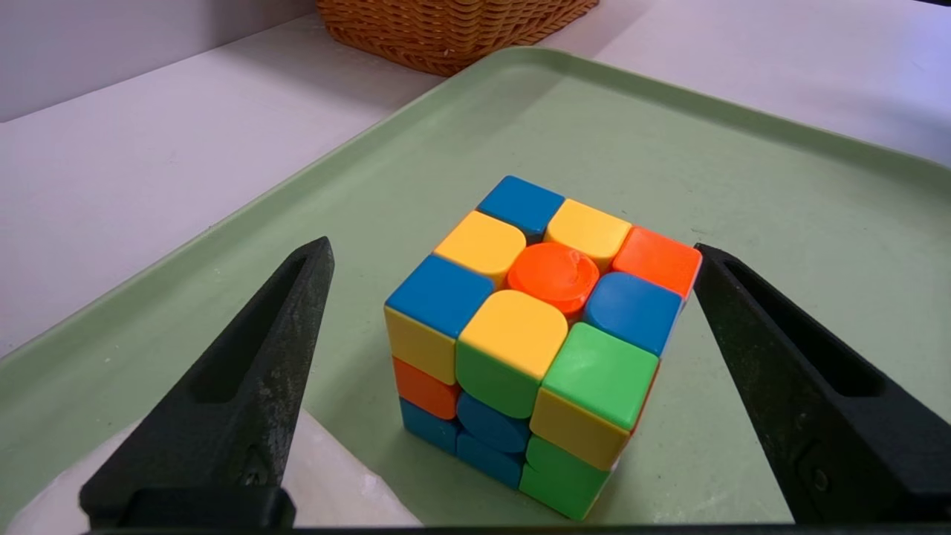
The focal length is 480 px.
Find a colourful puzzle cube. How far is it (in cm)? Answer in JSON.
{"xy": [533, 313], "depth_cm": 8.6}
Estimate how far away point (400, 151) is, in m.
0.213
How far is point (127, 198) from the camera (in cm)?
18.6
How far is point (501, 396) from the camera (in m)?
0.089
